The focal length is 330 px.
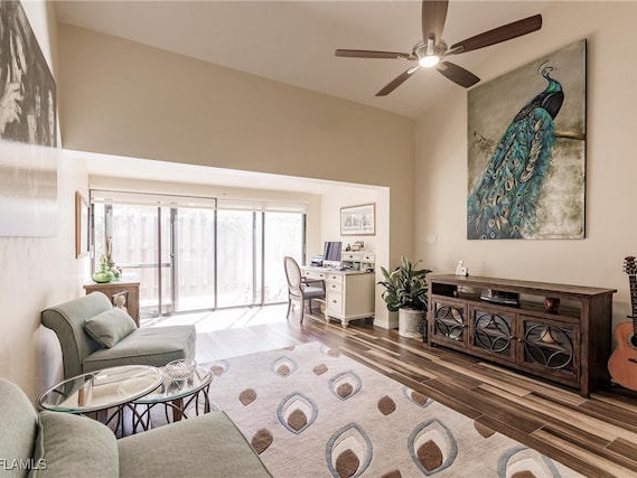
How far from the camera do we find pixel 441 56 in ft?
7.65

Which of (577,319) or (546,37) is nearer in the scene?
(577,319)

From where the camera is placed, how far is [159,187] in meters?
5.29

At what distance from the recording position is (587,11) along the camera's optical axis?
9.61ft

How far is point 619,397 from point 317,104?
3.92 metres

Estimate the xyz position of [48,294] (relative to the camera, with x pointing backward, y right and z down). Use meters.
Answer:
(-2.28, -1.79, 0.37)

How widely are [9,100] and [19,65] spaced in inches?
10.5

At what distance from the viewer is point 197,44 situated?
310 cm

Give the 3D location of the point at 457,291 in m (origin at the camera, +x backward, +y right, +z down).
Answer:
(-3.79, 1.60, 0.60)

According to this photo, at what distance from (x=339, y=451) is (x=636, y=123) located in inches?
132

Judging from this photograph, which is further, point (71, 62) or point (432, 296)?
point (432, 296)

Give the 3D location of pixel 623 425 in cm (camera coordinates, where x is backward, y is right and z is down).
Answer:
(-212, 198, 122)

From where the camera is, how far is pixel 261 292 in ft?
20.8

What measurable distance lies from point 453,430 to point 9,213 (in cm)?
260

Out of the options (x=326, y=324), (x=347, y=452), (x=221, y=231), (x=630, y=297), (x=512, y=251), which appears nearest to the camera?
(x=347, y=452)

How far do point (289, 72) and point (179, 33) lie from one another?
110 cm

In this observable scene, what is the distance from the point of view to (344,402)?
2.49 meters

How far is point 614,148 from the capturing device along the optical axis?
9.08ft

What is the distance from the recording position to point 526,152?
3356 millimetres

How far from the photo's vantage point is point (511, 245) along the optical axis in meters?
3.54

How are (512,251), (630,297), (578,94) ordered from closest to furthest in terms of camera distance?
(630,297), (578,94), (512,251)

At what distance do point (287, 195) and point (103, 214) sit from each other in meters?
2.93

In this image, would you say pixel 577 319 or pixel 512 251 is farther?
pixel 512 251
